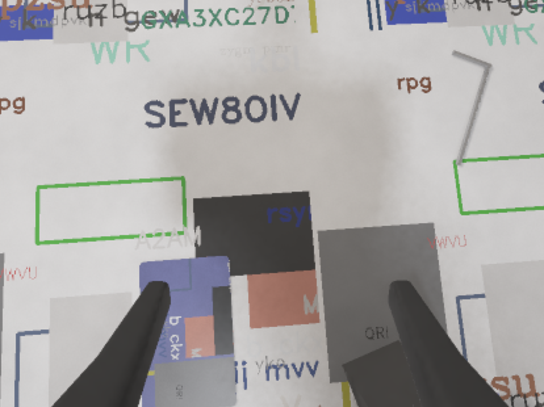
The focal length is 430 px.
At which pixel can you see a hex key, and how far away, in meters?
(476, 101), 0.277 meters

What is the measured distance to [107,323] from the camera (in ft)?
0.864

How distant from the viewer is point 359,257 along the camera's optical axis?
271mm

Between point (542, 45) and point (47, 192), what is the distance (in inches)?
13.37

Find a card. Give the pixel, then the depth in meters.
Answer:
(192, 338), 0.264 meters

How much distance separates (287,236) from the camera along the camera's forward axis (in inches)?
10.63

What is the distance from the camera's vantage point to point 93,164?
26.9cm

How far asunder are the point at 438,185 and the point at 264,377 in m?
0.159

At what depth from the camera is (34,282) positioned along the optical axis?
264mm

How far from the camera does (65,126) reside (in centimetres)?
27.0

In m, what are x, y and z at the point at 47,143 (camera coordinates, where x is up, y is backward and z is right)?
(0.038, -0.269, -0.140)

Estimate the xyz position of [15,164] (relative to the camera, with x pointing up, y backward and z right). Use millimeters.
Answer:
(24, -268, -159)

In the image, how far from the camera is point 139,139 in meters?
0.271

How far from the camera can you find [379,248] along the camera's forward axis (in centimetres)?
27.1

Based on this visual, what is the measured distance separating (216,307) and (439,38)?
0.751 feet
